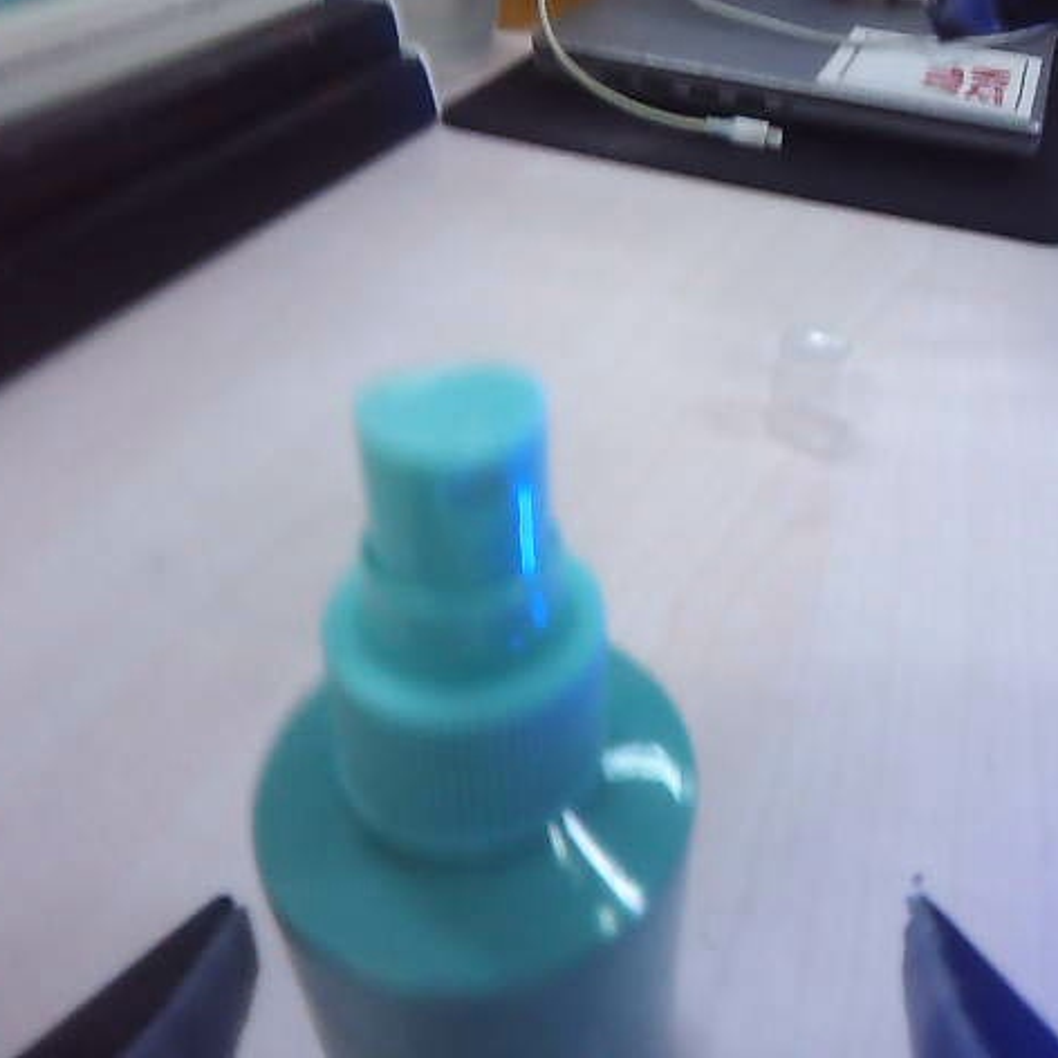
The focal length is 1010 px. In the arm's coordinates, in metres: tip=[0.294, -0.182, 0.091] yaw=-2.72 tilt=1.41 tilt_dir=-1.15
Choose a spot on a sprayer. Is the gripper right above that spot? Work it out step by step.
Sprayer: at (471, 812)
Going straight down, the gripper lands at: (569, 930)
Gap right in the picture ≈ -0.007 m
Gap up in the picture ≈ 0.003 m
Picture right, in the arm's axes = (cos(yaw), sin(yaw)) = (cos(-2.72), sin(-2.72)) = (-0.912, -0.409)
Picture up, in the arm's axes = (-sin(yaw), cos(yaw)) = (0.409, -0.912)
Move = gap right × picture right + gap up × picture up = -0.007 × (-0.912, -0.409) + 0.003 × (0.409, -0.912) = (0.008, 0.000) m
Goal = tip + move = (0.294, -0.182) + (0.008, 0.000) = (0.302, -0.182) m
Length of the move = √(0.008² + 0.000²) = 0.008 m
Lined up (within 0.02 m)? 0.008 < 0.02, so yes
